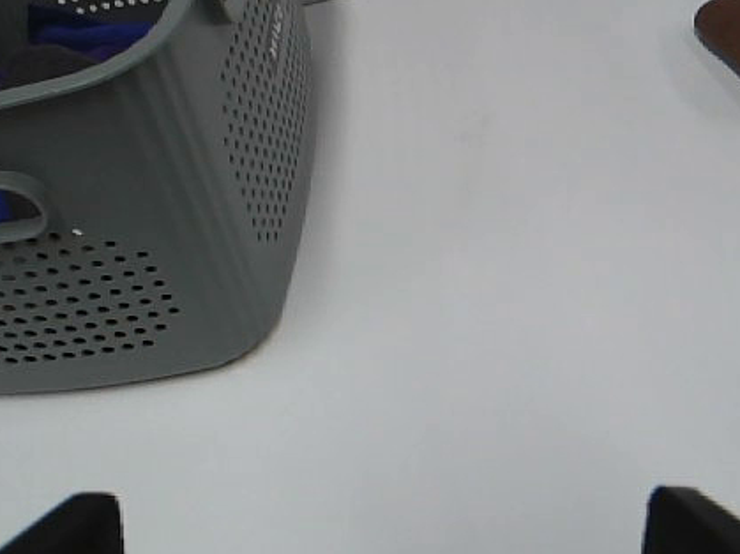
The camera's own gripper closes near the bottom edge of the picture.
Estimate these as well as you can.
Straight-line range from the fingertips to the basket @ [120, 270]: 29.2 cm.
